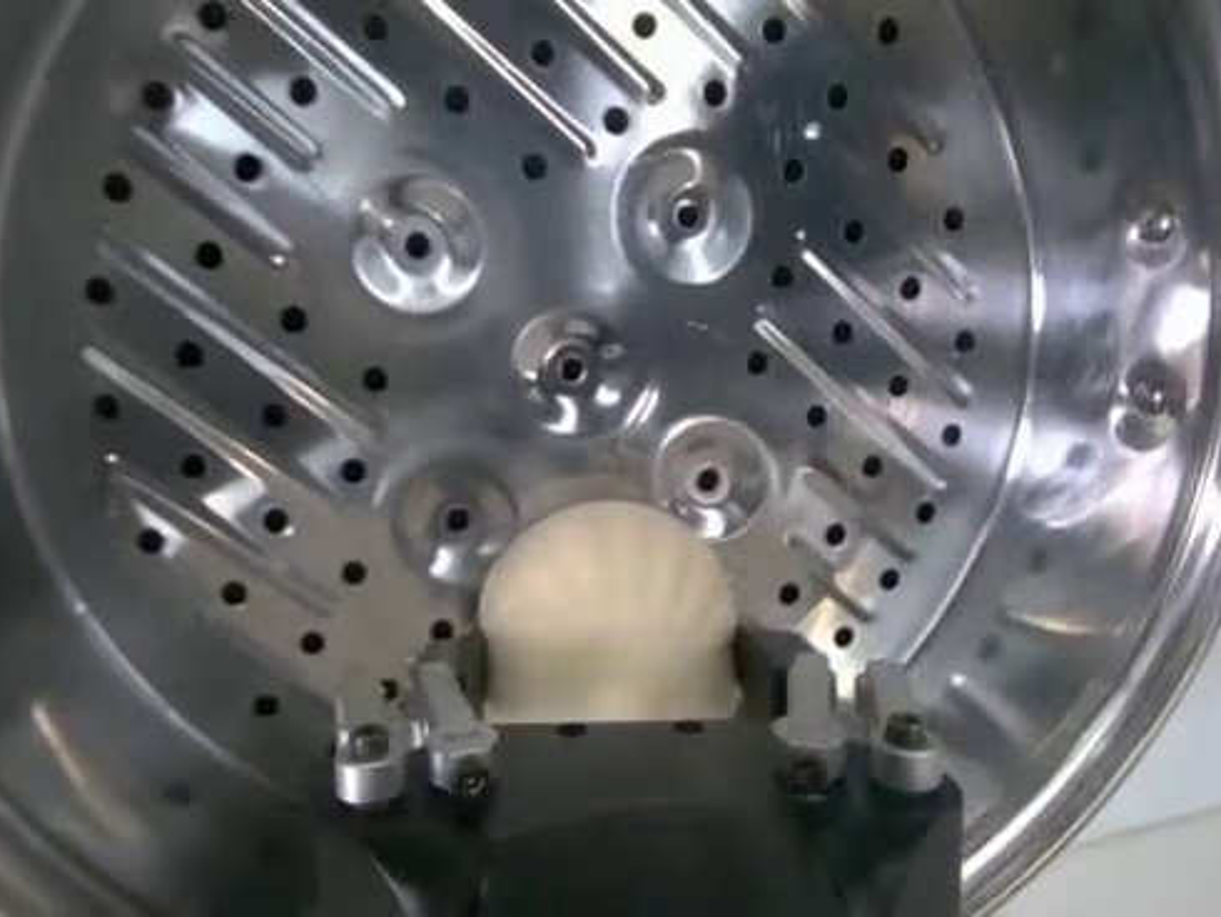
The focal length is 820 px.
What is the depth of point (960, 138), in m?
0.234
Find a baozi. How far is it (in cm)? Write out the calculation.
Position in the image: (611, 611)
Edge pixels: (479, 617), (733, 607)
Apparent span = √((733 - 479)² + (617 - 607)²) = 254 px
Real span ≈ 6.8 cm
Depth = focal length × real span / apparent span = 820 × 6.8 / 254 = 22.0 cm
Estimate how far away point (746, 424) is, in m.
0.239
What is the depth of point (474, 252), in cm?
21.3
